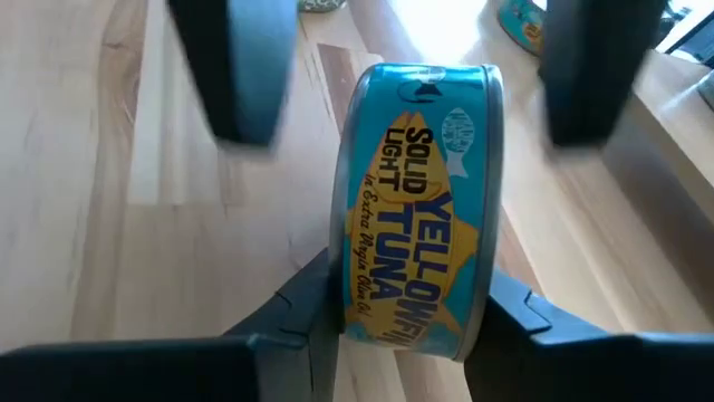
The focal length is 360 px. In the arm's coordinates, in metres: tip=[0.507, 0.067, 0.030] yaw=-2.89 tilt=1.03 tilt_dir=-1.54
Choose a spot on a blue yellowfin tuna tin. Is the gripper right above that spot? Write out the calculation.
Blue yellowfin tuna tin: at (417, 179)
Spot straight below the gripper: (398, 263)
Offset right in the image: about -0.015 m, after correcting for the viewing angle (in raw pixels, the point is right of the landing spot)
Offset up in the image: about -0.005 m, after correcting for the viewing angle (in raw pixels, the point is above the landing spot)
Image right, in the arm's axes = (cos(yaw), sin(yaw)) = (cos(-2.89), sin(-2.89)) = (-0.969, -0.249)
Image up, in the arm's axes = (-sin(yaw), cos(yaw)) = (0.249, -0.969)
Move = offset right * image right + offset up * image up = -0.015 * (-0.969, -0.249) + (-0.005) * (0.249, -0.969) = (0.013, 0.009) m
Goal = tip + move = (0.507, 0.067) + (0.013, 0.009) = (0.520, 0.076) m
Length of the move = sqrt(0.013^2 + 0.009^2) = 0.016 m
Lined up (within 0.02 m)? 0.016 < 0.02, so yes
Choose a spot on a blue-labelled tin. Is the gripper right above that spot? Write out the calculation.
Blue-labelled tin: at (524, 27)
Spot straight below the gripper: (398, 263)
Offset right in the image: about 0.146 m
Offset up in the image: about 0.263 m
Image right, in the arm's axes = (cos(yaw), sin(yaw)) = (cos(-2.89), sin(-2.89)) = (-0.969, -0.249)
Image up, in the arm's axes = (-sin(yaw), cos(yaw)) = (0.249, -0.969)
Move = offset right * image right + offset up * image up = 0.146 * (-0.969, -0.249) + 0.263 * (0.249, -0.969) = (-0.076, -0.291) m
Goal = tip + move = (0.507, 0.067) + (-0.076, -0.291) = (0.431, -0.224) m
Length of the move = sqrt((-0.076)^2 + (-0.291)^2) = 0.301 m
Lined up (within 0.02 m)? 0.301 >= 0.02, so no
